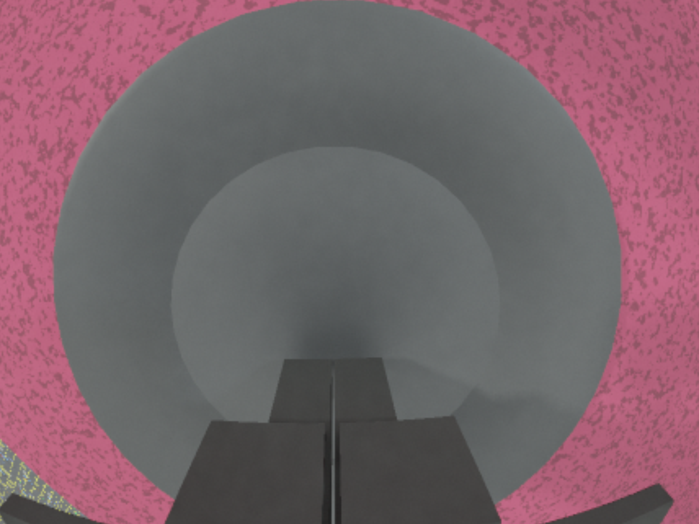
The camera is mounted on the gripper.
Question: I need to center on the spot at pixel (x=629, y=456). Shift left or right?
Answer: right

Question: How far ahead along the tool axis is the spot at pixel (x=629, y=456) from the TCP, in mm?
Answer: roughly 5 mm

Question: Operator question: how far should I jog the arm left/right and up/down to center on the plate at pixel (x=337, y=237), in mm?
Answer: 1 mm to the right, then 39 mm up

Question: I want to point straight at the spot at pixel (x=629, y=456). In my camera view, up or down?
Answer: down

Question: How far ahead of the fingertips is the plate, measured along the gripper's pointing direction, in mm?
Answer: roughly 9 mm

